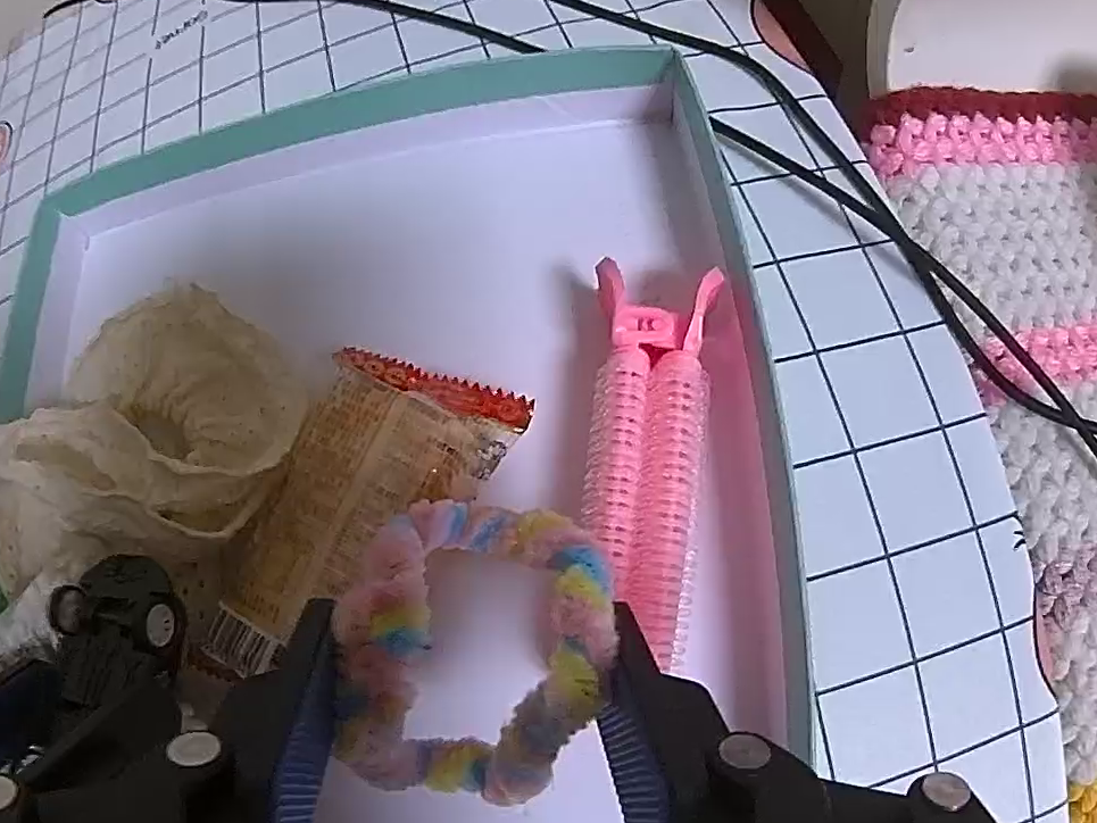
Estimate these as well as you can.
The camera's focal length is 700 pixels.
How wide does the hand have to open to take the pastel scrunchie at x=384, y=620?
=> approx. 4.4 cm
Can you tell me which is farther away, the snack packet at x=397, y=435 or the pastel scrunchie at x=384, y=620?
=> the snack packet
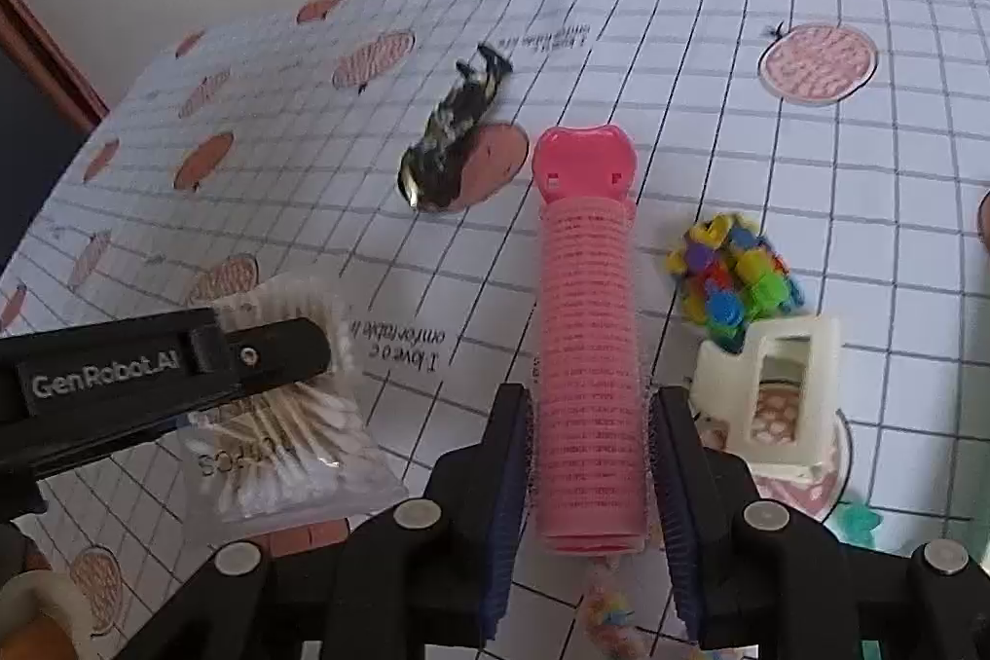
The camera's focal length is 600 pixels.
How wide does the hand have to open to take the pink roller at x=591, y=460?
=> approx. 2.0 cm
